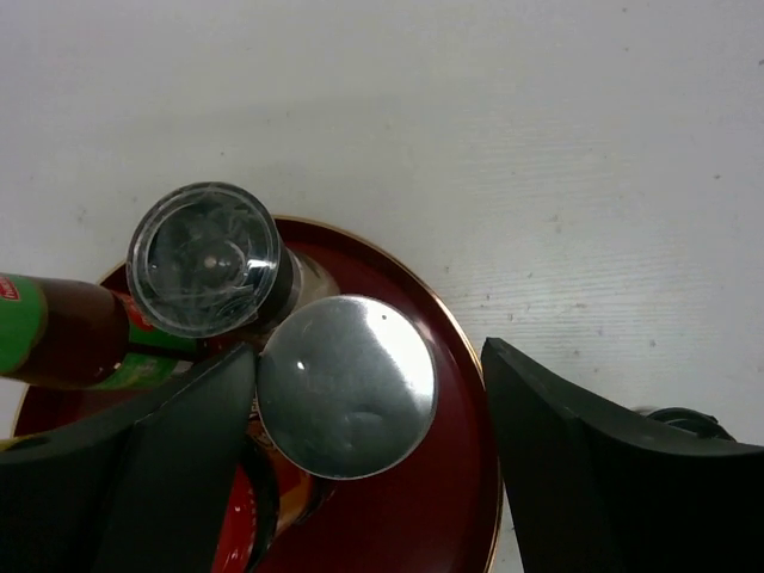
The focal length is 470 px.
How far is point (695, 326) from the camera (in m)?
0.28
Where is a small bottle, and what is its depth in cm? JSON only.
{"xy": [73, 334], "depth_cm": 20.0}
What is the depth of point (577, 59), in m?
0.33
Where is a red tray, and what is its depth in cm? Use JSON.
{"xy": [425, 516], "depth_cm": 27.4}
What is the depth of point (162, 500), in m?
0.09
